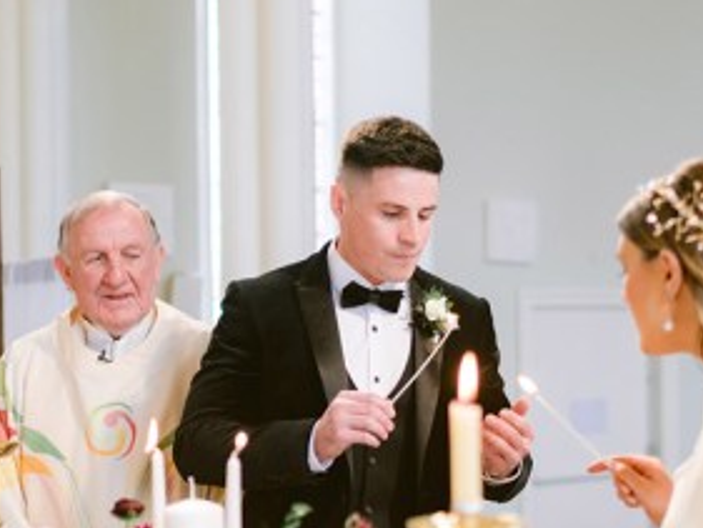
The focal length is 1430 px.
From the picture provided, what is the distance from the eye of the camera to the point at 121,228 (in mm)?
2970

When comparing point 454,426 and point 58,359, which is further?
point 58,359

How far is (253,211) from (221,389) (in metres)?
2.60

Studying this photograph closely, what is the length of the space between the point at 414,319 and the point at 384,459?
31 cm

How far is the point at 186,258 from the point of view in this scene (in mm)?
6640

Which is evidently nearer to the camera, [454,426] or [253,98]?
[454,426]

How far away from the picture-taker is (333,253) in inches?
118

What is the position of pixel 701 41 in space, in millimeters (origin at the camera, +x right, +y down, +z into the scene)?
(2146, -1363, 8735)

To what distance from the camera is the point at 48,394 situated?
121 inches

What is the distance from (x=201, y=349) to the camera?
3.16m

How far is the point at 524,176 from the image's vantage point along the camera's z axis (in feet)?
25.7

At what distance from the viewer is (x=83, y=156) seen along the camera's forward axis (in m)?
6.63

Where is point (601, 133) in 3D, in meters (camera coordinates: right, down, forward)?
(1.44, -0.75, 8.18)

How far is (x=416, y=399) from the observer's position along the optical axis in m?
2.85

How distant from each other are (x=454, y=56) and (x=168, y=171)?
5.82ft

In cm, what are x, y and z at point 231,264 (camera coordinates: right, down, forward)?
(-44, 0, 534)

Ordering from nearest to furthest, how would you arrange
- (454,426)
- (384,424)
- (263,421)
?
(454,426) → (384,424) → (263,421)

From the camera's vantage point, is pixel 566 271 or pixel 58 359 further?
pixel 566 271

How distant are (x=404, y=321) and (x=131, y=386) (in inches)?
23.8

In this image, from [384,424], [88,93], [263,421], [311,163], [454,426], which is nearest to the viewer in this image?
[454,426]

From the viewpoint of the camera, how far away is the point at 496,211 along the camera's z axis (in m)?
7.65

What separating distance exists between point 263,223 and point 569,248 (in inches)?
121

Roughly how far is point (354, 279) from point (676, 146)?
19.6 ft
